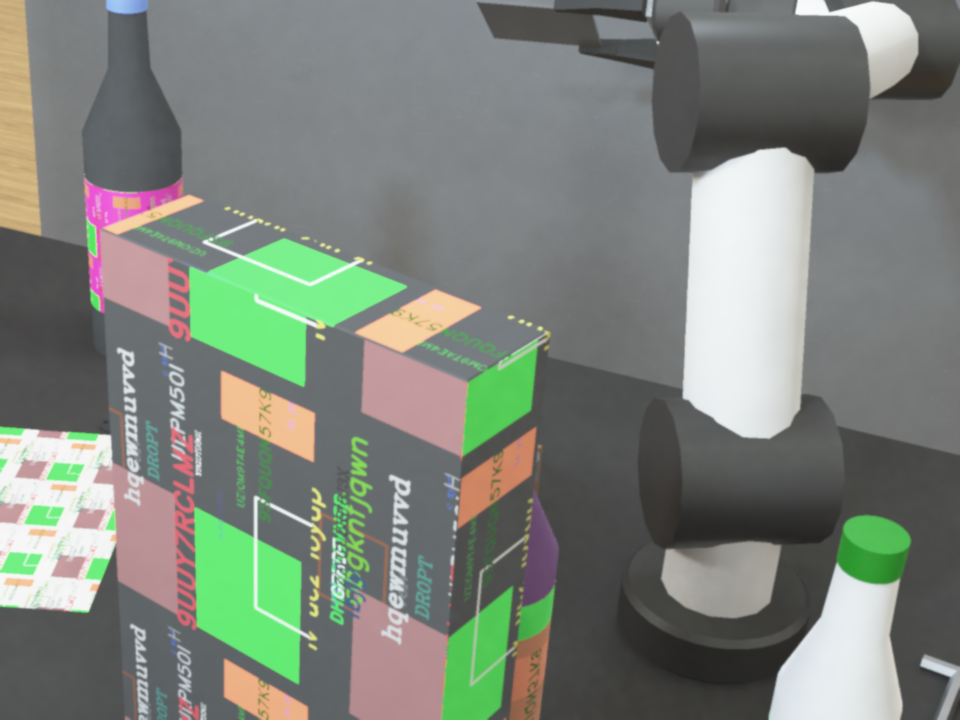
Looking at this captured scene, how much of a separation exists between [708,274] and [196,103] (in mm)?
990

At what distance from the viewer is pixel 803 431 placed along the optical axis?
908 mm

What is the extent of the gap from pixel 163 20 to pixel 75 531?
0.836 metres

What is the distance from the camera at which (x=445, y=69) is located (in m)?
1.611

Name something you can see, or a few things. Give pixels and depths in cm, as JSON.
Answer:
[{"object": "tile", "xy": [538, 23], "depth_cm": 135.2}]

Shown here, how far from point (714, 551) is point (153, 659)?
0.343 m

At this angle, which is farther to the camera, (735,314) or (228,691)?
(735,314)

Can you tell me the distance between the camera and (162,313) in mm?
689

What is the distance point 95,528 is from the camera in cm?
104.4

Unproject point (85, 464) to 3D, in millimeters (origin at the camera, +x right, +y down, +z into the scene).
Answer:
(-288, 76, 1112)

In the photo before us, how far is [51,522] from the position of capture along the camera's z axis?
1.046 meters

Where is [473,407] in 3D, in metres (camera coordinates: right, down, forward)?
(-0.003, 0.019, 0.604)

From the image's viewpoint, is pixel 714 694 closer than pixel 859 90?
No

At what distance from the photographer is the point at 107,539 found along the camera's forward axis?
3.391ft

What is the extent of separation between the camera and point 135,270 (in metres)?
0.689

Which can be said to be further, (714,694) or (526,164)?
(526,164)

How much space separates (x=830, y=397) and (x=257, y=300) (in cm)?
107.7

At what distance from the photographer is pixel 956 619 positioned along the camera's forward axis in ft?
3.358
